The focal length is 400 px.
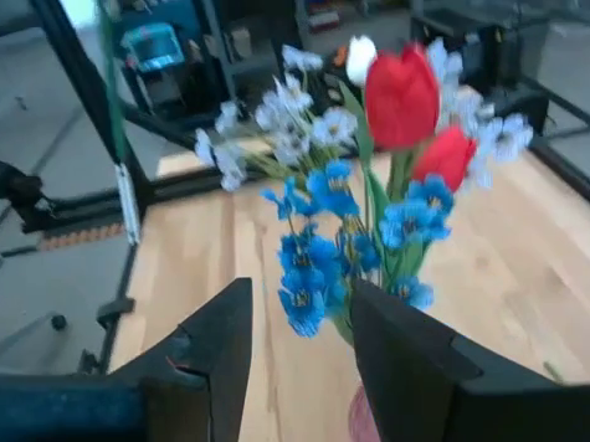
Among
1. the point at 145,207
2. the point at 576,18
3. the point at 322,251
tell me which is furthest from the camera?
the point at 576,18

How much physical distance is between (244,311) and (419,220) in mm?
160

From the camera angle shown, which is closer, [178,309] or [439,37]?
[178,309]

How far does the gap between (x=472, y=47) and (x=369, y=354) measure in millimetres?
2421

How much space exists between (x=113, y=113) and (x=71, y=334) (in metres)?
1.360

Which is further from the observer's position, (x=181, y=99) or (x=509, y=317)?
(x=181, y=99)

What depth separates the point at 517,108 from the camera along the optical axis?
30.59 inches

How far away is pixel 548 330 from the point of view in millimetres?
475

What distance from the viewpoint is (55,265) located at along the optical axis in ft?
6.675

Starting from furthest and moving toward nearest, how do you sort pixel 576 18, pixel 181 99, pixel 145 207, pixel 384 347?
pixel 576 18 → pixel 181 99 → pixel 145 207 → pixel 384 347

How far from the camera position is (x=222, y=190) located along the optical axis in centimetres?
81.0

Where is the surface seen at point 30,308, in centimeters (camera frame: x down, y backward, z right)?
(42.0, -181.6, -126.8)

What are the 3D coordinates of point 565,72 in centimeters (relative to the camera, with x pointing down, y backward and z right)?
(-90.9, -256.4, 165.3)

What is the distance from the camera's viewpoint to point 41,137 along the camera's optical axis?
338.3 centimetres

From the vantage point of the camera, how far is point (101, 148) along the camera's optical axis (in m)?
3.003

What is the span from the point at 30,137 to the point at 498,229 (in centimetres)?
399.8

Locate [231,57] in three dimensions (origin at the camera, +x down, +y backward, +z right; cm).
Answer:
(-100.6, -244.8, -39.4)

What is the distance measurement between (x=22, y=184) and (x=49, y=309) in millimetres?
1306

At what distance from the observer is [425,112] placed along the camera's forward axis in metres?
0.187

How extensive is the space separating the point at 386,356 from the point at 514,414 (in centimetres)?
3.5

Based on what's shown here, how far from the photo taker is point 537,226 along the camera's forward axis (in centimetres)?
59.4

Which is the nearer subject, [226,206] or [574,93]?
[226,206]

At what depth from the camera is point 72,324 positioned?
169.3cm
